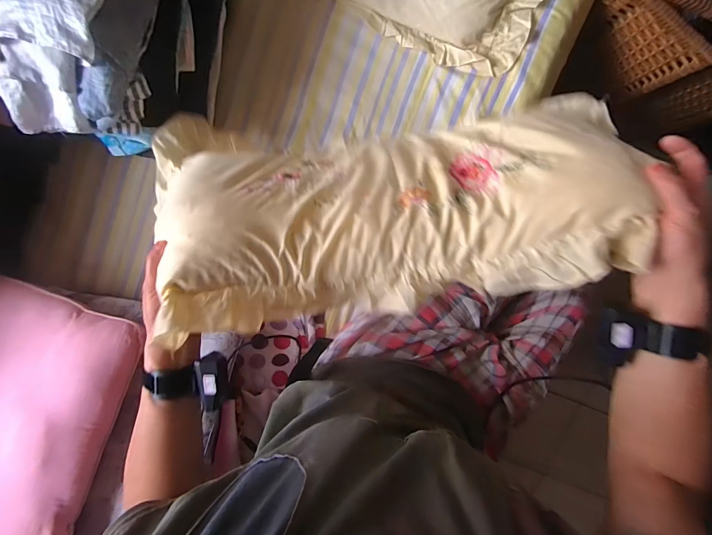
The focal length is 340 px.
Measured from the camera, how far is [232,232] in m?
0.376

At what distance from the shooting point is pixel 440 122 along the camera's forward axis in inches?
25.22

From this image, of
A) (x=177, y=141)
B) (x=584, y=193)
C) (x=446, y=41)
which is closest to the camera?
(x=584, y=193)

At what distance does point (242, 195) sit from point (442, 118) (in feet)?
1.376

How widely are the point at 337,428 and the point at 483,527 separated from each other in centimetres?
14.9

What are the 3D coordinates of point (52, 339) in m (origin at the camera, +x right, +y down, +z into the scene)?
(-0.460, 0.108, 0.519)

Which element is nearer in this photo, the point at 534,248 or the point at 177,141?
the point at 534,248

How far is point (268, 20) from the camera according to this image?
1.995 feet

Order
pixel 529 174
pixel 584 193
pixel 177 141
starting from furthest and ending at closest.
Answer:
1. pixel 177 141
2. pixel 529 174
3. pixel 584 193

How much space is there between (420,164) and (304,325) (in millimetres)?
379

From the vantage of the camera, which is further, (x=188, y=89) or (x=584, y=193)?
(x=188, y=89)

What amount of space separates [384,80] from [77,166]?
58.4 centimetres

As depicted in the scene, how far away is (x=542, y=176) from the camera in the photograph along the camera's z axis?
0.389 m

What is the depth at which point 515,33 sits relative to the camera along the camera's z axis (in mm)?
602

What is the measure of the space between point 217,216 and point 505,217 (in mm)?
326

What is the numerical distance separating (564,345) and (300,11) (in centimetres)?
75.6

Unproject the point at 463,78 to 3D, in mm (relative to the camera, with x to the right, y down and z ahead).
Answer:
(195, -343, 622)

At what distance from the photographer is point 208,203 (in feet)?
1.294

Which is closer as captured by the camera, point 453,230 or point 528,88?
point 453,230

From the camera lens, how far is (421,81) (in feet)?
2.060

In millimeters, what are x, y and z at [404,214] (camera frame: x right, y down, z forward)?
(58, -64, 410)

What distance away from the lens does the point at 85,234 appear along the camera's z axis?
0.664 m

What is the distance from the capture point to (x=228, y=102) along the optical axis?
0.625 metres
